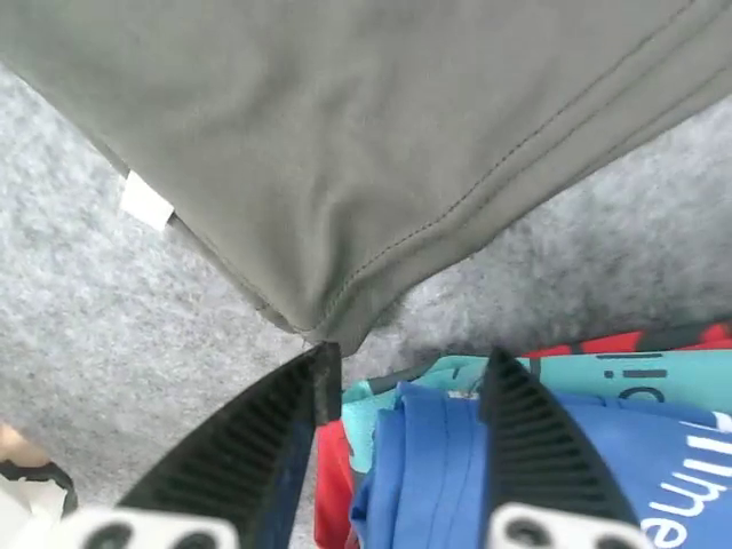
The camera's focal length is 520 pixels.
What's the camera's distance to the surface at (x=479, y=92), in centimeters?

15.3 cm.

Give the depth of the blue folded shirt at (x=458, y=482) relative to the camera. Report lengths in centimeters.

12.9 cm.

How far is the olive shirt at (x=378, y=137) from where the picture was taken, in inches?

6.3 in.

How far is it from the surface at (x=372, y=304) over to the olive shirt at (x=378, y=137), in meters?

0.060 m.

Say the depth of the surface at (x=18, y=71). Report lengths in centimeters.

15.9 cm.

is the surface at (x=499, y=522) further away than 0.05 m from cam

Yes.

